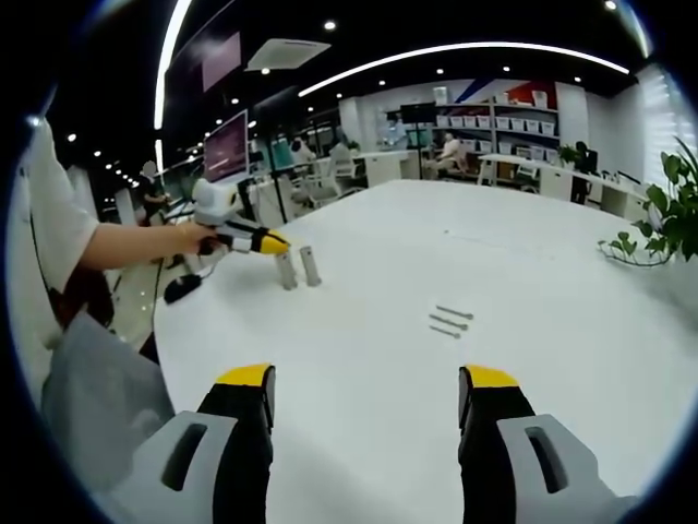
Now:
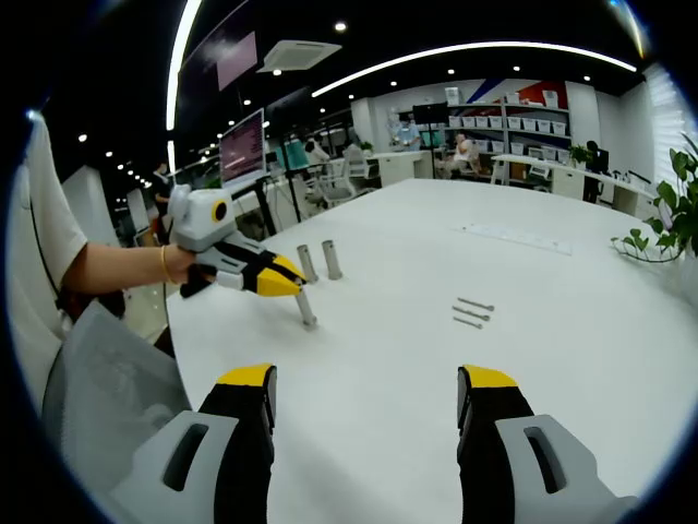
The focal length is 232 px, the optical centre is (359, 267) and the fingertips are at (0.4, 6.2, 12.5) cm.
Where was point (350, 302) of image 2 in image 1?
[330, 308]
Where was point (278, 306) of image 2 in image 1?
[261, 310]
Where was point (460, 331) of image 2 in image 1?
[437, 340]
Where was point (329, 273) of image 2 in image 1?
[308, 279]
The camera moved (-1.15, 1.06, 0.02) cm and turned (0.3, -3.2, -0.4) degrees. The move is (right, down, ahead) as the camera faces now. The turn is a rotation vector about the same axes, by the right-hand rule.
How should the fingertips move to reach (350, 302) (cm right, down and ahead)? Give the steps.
Same point in image 1: (330, 308)
Lens distortion: small
Without the rotation = (330, 308) rotated by (-0.3, 3.2, 0.4) degrees = (343, 309)
Disparity in x = 343 - 350 = -7 px, too small to triangulate
Estimated depth ~ 32.4 cm
Right of the camera ~ -1.3 cm
Down from the camera ~ 5.1 cm
From the fingertips = (right, down, depth) - fingertips = (-1.3, 5.1, 32.4) - (0.4, 6.2, 12.5) = (-1.7, -1.1, 19.9) cm
Would the fingertips close on that exact spot? no
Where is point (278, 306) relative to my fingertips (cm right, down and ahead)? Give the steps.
Same point in image 1: (261, 310)
Lens distortion: small
Without the rotation = (261, 310) rotated by (-0.3, 3.2, 0.4) degrees = (276, 310)
Disparity in y = 310 - 306 = 4 px, too small to triangulate
Estimated depth ~ 34.3 cm
Right of the camera ~ -12.7 cm
Down from the camera ~ 6.1 cm
From the fingertips = (right, down, depth) - fingertips = (-12.7, 6.1, 34.3) - (0.4, 6.2, 12.5) = (-13.1, -0.1, 21.8) cm
Would the fingertips close on that exact spot? no
